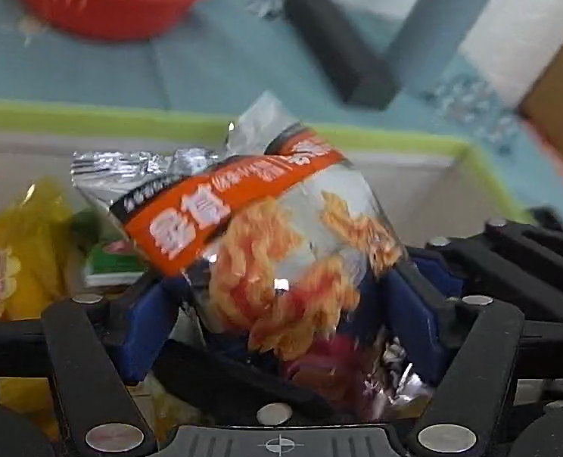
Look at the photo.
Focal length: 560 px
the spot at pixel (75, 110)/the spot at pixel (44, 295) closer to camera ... The spot at pixel (44, 295).
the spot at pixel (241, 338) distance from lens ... 130 millimetres.
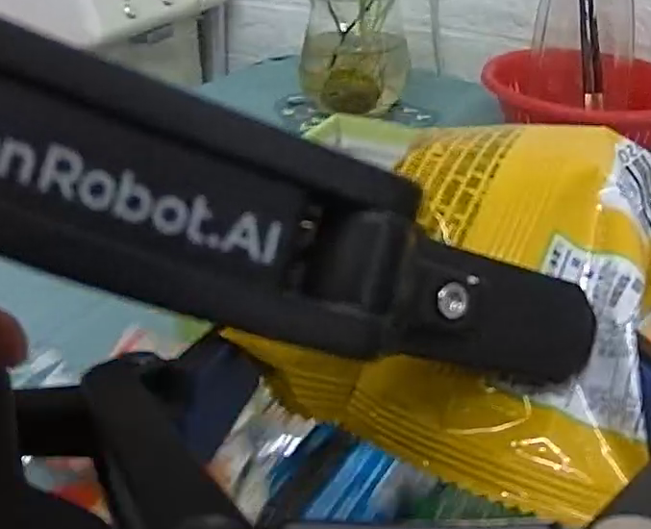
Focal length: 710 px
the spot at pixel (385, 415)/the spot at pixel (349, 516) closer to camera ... The spot at pixel (385, 415).
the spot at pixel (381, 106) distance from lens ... 670 millimetres.
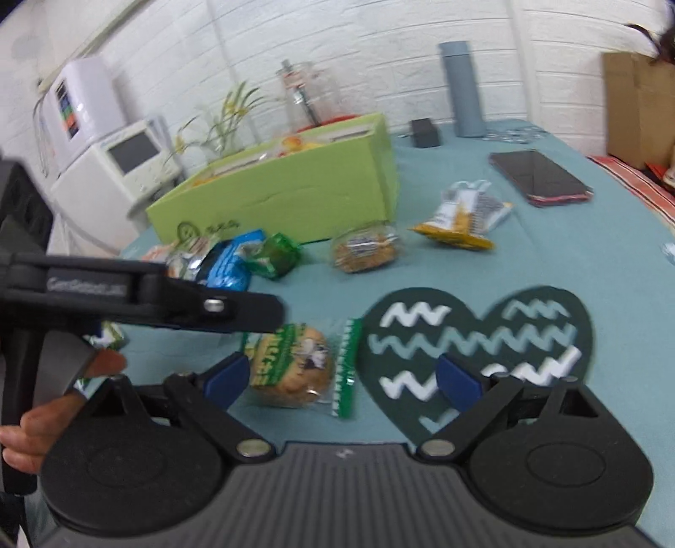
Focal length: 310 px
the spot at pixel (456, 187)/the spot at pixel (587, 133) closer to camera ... The spot at pixel (456, 187).
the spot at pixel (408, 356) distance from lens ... 174 millimetres.
